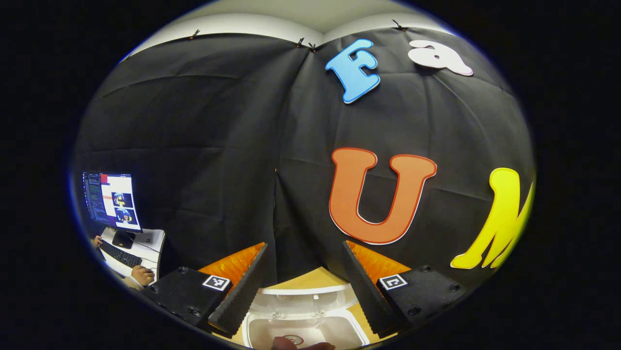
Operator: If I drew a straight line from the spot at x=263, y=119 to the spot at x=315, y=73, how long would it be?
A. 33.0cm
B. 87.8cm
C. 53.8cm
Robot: A.
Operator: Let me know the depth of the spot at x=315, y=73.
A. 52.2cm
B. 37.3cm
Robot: A.
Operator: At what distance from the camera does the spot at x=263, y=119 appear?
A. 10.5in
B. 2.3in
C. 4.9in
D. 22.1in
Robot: D.
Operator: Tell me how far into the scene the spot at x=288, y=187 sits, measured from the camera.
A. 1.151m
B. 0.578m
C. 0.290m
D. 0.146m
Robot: B.
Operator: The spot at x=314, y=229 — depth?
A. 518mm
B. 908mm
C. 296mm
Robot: A.
